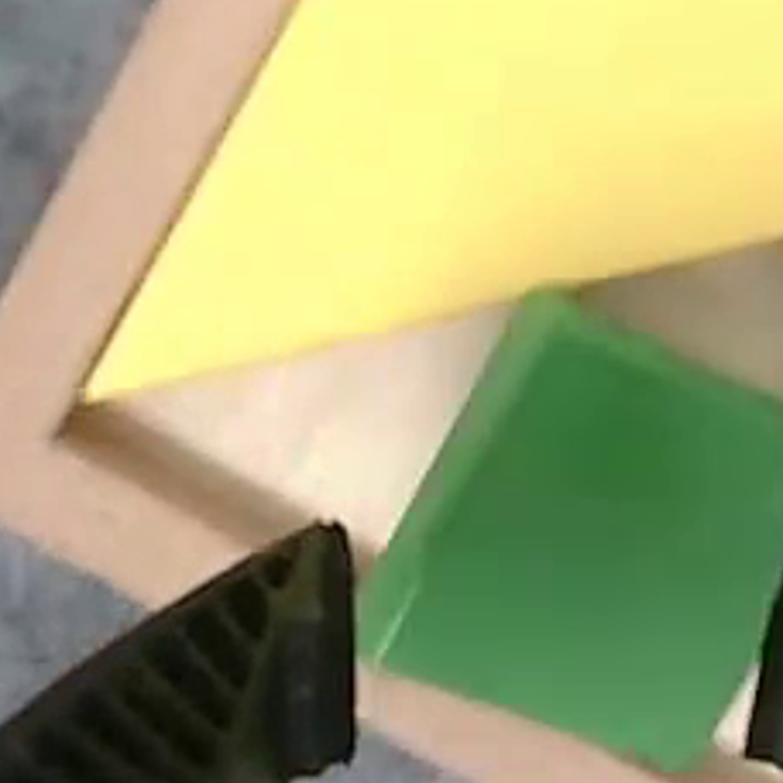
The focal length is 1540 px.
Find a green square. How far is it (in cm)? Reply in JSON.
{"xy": [606, 520], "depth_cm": 14.2}
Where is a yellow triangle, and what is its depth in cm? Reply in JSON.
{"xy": [537, 77], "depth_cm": 13.6}
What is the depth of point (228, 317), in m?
0.142
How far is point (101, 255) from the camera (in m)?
0.143
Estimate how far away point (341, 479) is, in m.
0.151
